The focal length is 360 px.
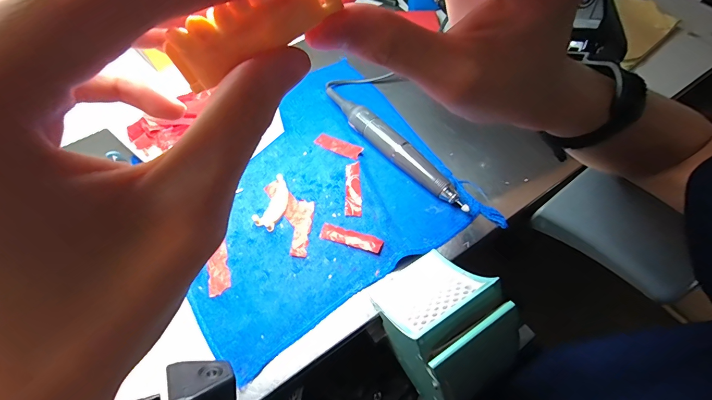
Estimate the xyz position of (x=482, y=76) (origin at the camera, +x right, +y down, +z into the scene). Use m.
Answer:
(0.050, -0.049, 0.143)

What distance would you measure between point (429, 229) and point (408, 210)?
1.12 inches

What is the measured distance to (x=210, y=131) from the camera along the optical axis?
0.10 metres

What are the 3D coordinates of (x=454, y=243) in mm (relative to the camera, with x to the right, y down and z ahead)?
(94, 42, 343)

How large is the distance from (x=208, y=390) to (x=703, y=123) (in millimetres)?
408

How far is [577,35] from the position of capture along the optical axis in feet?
0.81

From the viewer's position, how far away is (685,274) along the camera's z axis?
0.33 meters

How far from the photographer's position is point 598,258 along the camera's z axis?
0.37 metres

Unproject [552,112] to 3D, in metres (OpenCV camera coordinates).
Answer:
(0.107, -0.048, 0.194)

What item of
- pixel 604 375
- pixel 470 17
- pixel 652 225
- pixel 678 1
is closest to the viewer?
pixel 470 17

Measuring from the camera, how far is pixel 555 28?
13.5 centimetres

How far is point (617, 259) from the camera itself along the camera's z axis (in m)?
0.35

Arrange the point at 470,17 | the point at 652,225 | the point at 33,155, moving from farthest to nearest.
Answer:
the point at 652,225
the point at 470,17
the point at 33,155

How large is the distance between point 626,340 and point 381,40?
300mm

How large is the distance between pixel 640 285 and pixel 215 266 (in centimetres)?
41.1

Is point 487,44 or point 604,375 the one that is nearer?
point 487,44

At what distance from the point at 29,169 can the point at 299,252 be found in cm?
27.4

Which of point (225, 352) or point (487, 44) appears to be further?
point (225, 352)

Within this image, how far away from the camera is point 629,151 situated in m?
0.27

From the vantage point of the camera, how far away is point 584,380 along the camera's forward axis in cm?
29.6

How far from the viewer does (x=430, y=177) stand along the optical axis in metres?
0.36

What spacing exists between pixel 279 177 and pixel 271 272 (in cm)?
9.7
